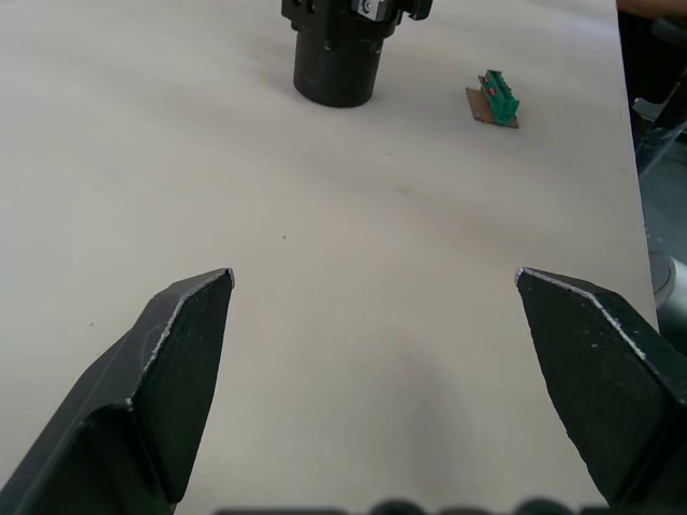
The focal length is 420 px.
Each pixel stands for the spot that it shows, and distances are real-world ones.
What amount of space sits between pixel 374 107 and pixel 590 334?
21.4cm

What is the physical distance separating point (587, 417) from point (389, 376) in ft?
0.221

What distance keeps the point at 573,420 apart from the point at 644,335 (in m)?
0.022

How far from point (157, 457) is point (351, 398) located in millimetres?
72

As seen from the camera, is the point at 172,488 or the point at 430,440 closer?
the point at 172,488

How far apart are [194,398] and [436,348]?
0.292ft

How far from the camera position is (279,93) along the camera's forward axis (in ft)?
0.825

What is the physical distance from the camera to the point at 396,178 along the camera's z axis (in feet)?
0.690

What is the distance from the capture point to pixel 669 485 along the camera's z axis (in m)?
0.060

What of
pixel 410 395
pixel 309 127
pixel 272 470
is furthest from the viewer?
pixel 309 127

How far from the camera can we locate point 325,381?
12.8 centimetres

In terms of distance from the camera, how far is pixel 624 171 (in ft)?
0.831

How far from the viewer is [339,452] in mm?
114

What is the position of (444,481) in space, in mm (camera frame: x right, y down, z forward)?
(27, 61, 114)

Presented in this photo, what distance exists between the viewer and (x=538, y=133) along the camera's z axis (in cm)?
26.8

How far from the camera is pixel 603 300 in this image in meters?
0.073

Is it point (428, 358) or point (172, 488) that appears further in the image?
point (428, 358)

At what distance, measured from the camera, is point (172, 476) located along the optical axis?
6.5cm

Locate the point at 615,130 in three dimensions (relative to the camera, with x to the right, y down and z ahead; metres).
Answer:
(0.188, -0.088, 0.289)

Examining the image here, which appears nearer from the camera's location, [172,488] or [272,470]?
[172,488]

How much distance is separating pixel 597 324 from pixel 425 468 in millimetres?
68

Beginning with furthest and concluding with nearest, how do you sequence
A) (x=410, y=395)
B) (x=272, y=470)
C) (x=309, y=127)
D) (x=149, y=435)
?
(x=309, y=127)
(x=410, y=395)
(x=272, y=470)
(x=149, y=435)

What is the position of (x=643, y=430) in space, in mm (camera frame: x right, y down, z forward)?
(44, 26, 61)
